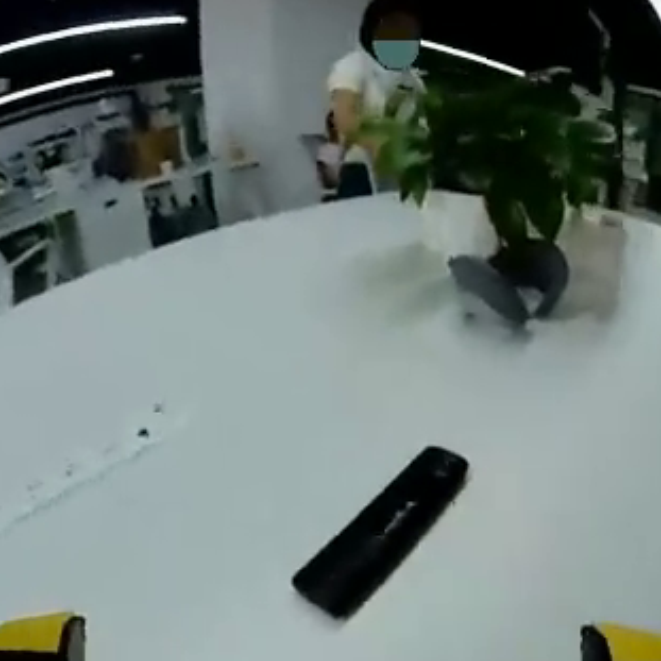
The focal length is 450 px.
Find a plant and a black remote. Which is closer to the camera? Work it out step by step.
Plant: pixel (517, 143), depth ≈ 44.9 cm
Black remote: pixel (356, 562), depth ≈ 25.1 cm
Compare the depths: 25.1 < 44.9
Answer: black remote
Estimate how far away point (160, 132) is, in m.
2.306
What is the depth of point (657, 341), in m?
0.476
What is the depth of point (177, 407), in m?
0.401
